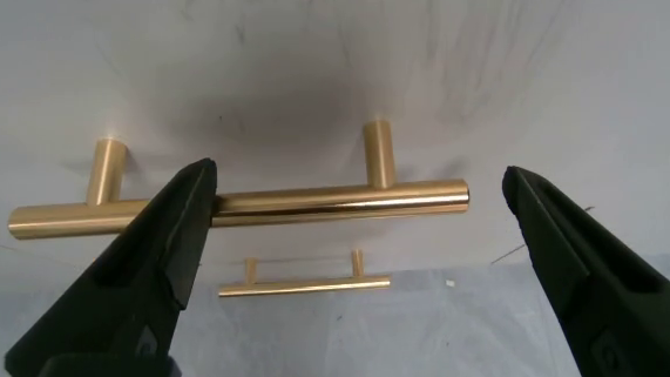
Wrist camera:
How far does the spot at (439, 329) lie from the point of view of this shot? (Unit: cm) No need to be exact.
54 cm

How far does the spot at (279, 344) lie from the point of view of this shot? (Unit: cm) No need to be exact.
54 cm

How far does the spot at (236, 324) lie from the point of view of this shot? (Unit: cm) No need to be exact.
56 cm

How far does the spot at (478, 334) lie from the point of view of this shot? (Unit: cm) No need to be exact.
54 cm

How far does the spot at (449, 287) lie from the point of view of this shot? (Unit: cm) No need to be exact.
57 cm

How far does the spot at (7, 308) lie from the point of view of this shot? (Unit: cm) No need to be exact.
58 cm

